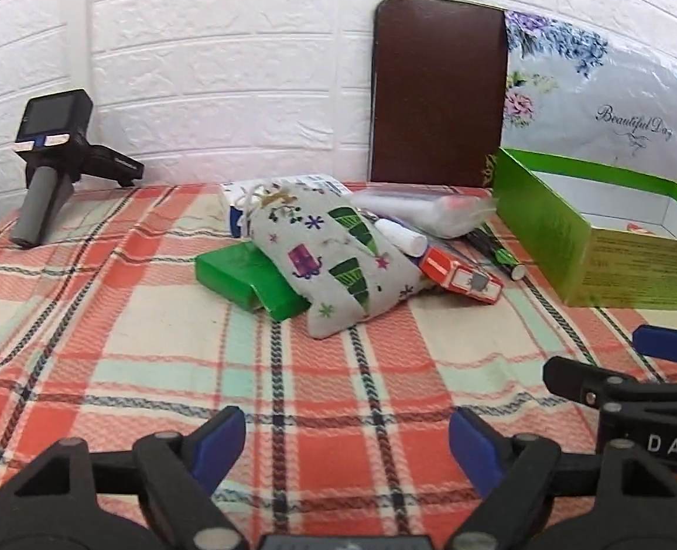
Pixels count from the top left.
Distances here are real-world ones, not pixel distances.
The Euclidean distance from the spot at 516,257 to the spot at 533,287 measures 5.0 cm.
The Euclidean distance from the spot at 167,308 to the spot at 293,431 measures 13.5 cm.
The Euclidean distance from the spot at 61,444 to the spot at 377,475 measures 13.5 cm.
